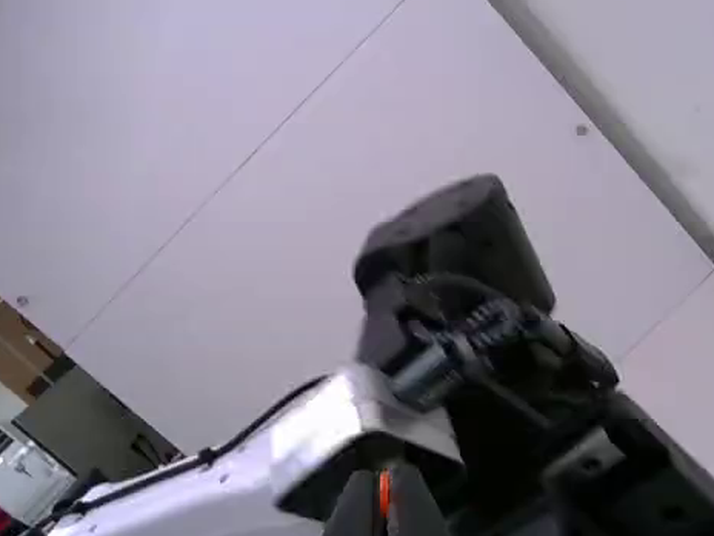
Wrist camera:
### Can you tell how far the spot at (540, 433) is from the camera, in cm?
The depth is 18.2 cm.

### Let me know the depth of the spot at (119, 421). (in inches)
Depth: 70.3 in.

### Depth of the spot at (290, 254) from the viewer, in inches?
The camera is 34.2 in from the spot at (290, 254).

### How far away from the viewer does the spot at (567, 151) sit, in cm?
I'd say 86.6 cm.

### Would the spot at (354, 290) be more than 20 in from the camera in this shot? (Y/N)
Y

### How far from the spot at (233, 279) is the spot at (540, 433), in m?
About 0.726 m.

